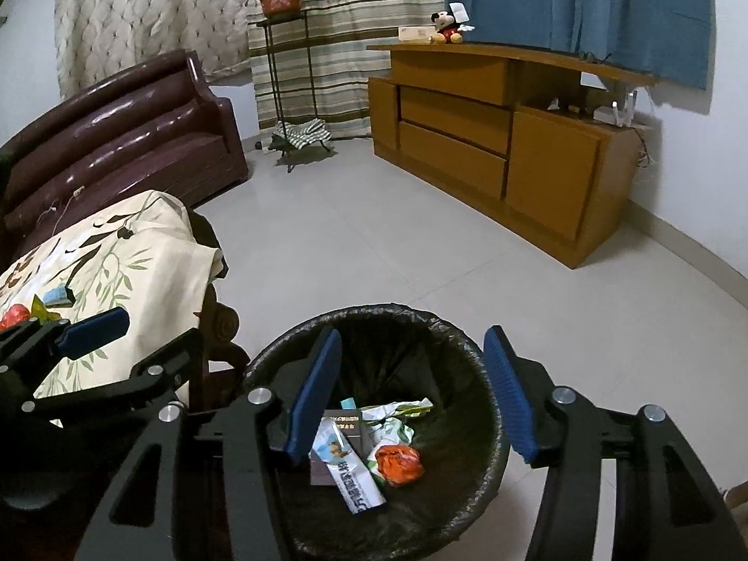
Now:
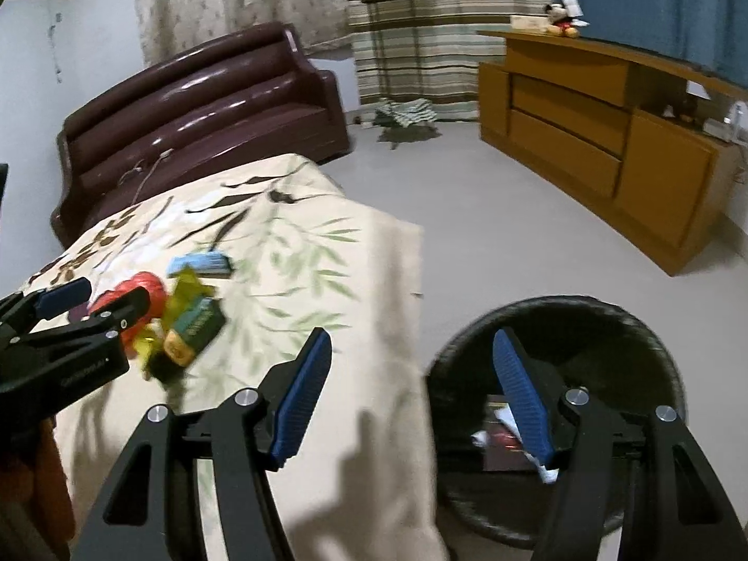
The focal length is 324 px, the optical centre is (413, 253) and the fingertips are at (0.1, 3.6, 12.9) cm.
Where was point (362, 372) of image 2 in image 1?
[118, 375]
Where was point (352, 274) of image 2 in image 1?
[133, 297]
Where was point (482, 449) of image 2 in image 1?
[309, 464]
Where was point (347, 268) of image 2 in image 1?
[131, 292]
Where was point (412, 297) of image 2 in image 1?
[191, 315]
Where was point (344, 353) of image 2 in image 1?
[109, 362]
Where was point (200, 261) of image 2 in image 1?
[55, 294]
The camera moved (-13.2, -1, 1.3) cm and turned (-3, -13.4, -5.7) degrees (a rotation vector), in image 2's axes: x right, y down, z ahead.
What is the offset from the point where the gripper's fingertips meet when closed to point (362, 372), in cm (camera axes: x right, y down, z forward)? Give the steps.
Same point in image 1: (118, 375)
Lens distortion: too large to triangulate
Depth ≈ 15.9 cm
Right of the camera ≈ -2.6 cm
Down from the camera ≈ 6.2 cm
From the fingertips = (right, down, depth) - fingertips = (-2.6, 6.2, 15.9) - (0.1, 3.6, 12.9) = (-2.7, 2.6, 3.0) cm
Between the fingers? no
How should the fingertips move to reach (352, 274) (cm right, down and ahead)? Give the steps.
Same point in image 1: (133, 297)
Lens distortion: too large to triangulate
Depth ≈ 21.5 cm
Right of the camera = (x - centre x) · depth / focal length = (352 - 413) · 21.5 / 324 = -4.0 cm
Down from the camera = (y - centre y) · depth / focal length = (274 - 253) · 21.5 / 324 = 1.4 cm
From the fingertips = (right, down, depth) - fingertips = (-4.0, 1.4, 21.5) - (0.1, 3.6, 12.9) = (-4.1, -2.2, 8.6) cm
Between the fingers? no
